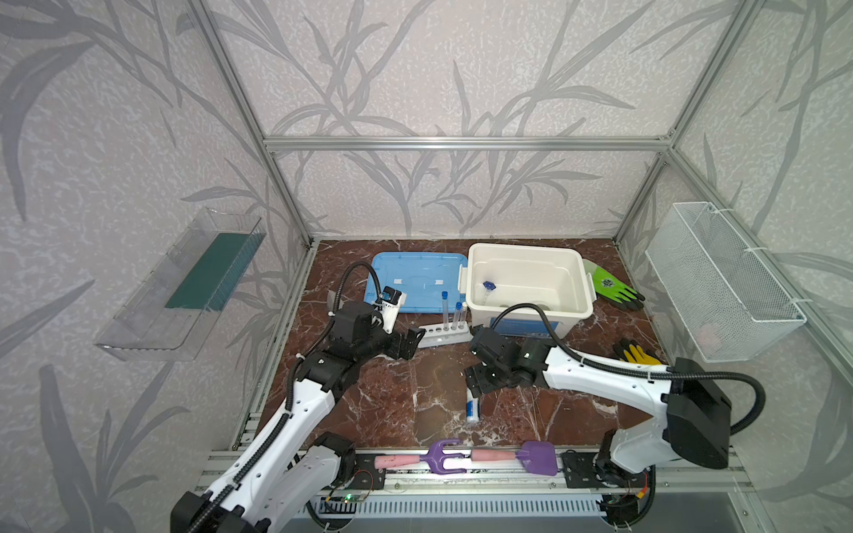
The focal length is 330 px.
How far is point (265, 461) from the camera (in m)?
0.43
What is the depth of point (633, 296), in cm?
105.5
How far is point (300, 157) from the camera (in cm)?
102.3
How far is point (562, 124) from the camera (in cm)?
95.7
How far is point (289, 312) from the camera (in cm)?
107.3
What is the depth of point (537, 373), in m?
0.56
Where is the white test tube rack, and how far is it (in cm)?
(443, 334), 94.7 cm
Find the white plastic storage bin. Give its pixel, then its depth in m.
(496, 277), 1.087 m
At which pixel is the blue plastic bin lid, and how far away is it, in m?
(424, 277), 1.120 m
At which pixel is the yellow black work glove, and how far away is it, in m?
(627, 350), 0.929 m
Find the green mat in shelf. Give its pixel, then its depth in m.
(223, 265), 0.672 m
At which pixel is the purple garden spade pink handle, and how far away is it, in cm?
(538, 458), 77.5 cm
